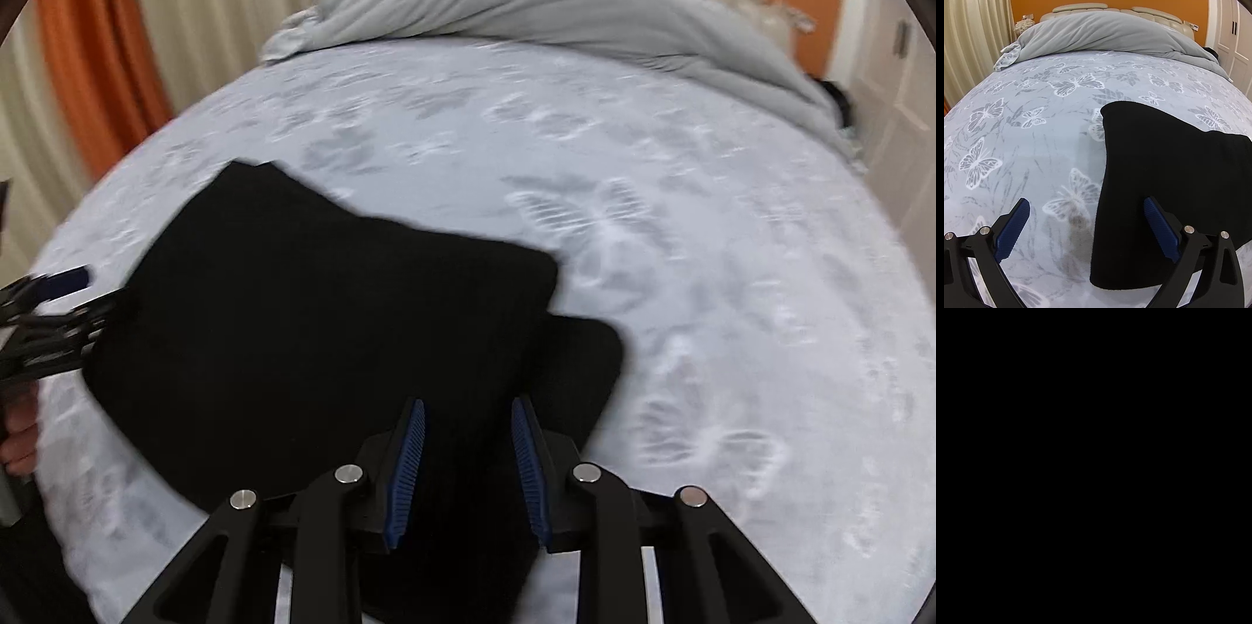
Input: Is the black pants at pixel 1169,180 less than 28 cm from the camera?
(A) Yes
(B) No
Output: A
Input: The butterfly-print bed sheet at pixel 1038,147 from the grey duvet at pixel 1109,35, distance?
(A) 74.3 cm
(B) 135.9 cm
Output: A
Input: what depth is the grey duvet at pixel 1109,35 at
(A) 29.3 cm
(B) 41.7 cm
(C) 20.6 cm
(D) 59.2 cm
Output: D
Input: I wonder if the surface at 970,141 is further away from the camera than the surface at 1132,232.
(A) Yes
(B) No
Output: A
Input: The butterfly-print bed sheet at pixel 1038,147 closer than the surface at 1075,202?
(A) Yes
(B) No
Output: B
